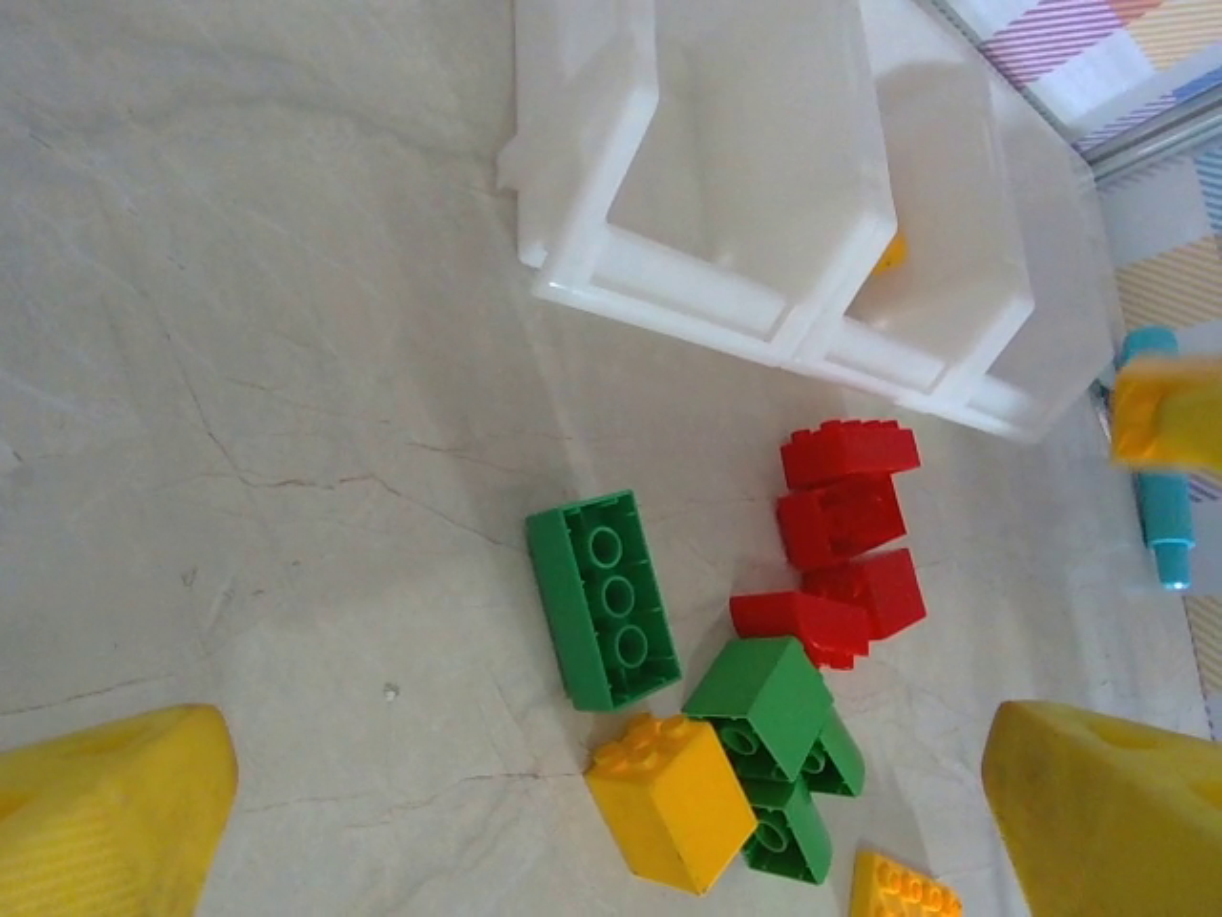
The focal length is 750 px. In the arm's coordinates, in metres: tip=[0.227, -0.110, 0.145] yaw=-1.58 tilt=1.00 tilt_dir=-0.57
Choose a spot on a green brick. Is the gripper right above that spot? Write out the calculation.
Green brick: at (606, 598)
Where the gripper would land: (277, 735)
Error right in the picture ≈ 0.093 m
Error up in the picture ≈ 0.040 m
Picture right, in the arm's axes = (cos(yaw), sin(yaw)) = (cos(-1.58), sin(-1.58)) = (-0.009, -1.000)
Picture up, in the arm's axes = (-sin(yaw), cos(yaw)) = (1.000, -0.009)
Move = error right × picture right + error up × picture up = 0.093 × (-0.009, -1.000) + 0.040 × (1.000, -0.009) = (0.039, -0.093) m
New position = tip + move = (0.227, -0.110) + (0.039, -0.093) = (0.266, -0.203) m
Distance to move = √(0.039² + (-0.093)²) = 0.101 m
Lined up (within 0.02 m)? 0.101 ≥ 0.02, so no
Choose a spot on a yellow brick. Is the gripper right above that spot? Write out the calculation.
Yellow brick: at (669, 799)
Where the gripper would land: (277, 735)
Error right in the picture ≈ 0.104 m
Error up in the picture ≈ -0.020 m
Picture right, in the arm's axes = (cos(yaw), sin(yaw)) = (cos(-1.58), sin(-1.58)) = (-0.009, -1.000)
Picture up, in the arm's axes = (-sin(yaw), cos(yaw)) = (1.000, -0.009)
Move = error right × picture right + error up × picture up = 0.104 × (-0.009, -1.000) + (-0.020) × (1.000, -0.009) = (-0.021, -0.104) m
New position = tip + move = (0.227, -0.110) + (-0.021, -0.104) = (0.206, -0.214) m
Distance to move = √((-0.021)² + (-0.104)²) = 0.106 m
Lined up (within 0.02 m)? 0.106 ≥ 0.02, so no
